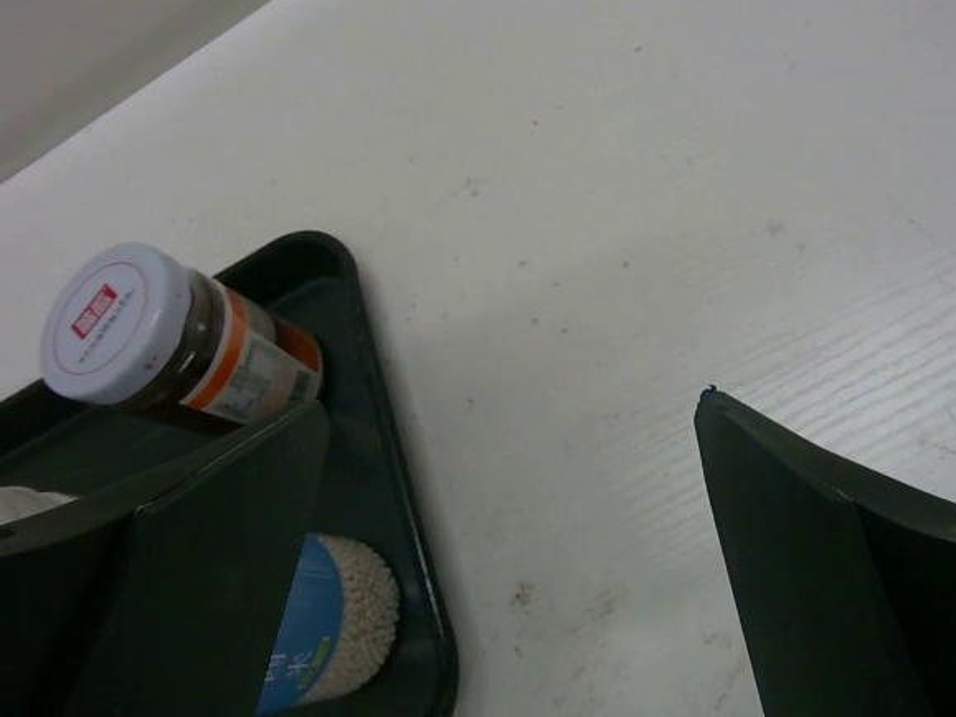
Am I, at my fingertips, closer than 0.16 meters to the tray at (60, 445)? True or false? false
